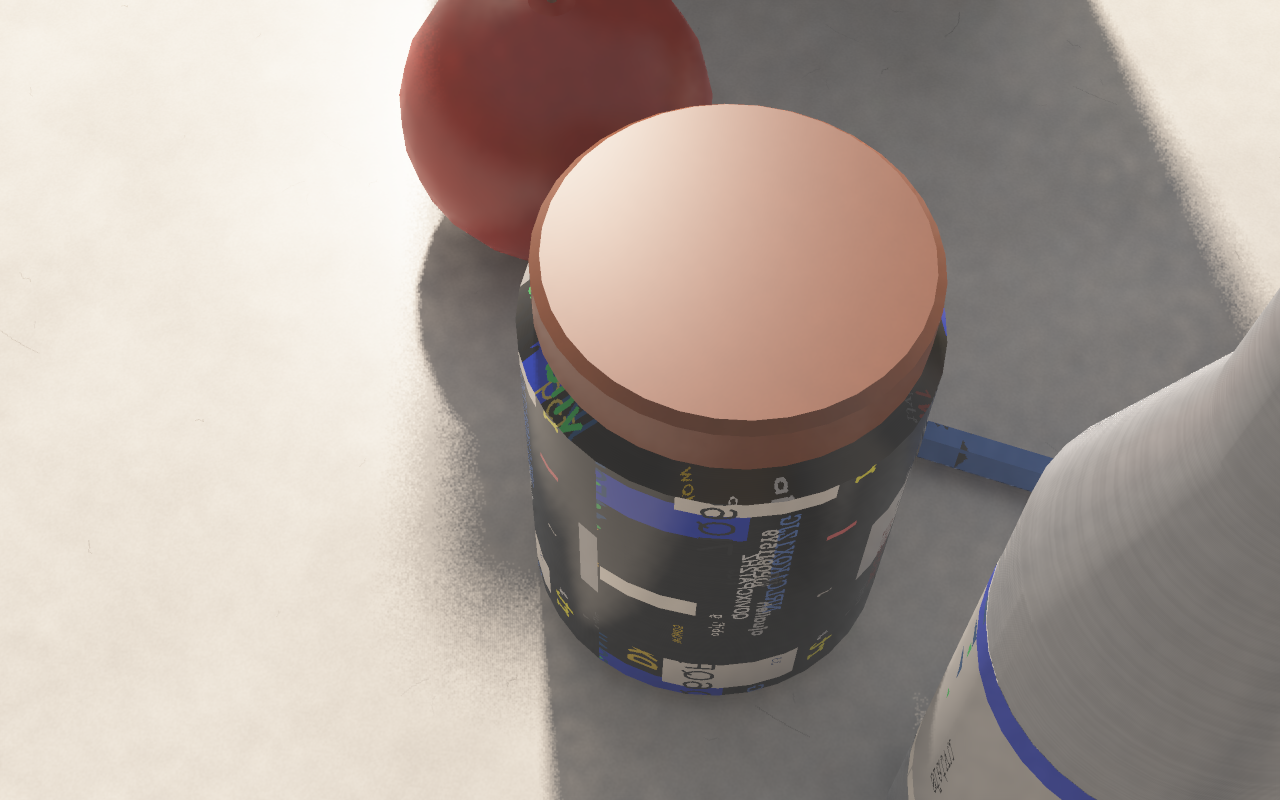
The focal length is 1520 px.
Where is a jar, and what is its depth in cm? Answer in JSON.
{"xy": [724, 389], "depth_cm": 25.8}
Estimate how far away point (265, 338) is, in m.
0.40
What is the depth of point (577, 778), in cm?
34.0
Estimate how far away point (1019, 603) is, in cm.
21.7
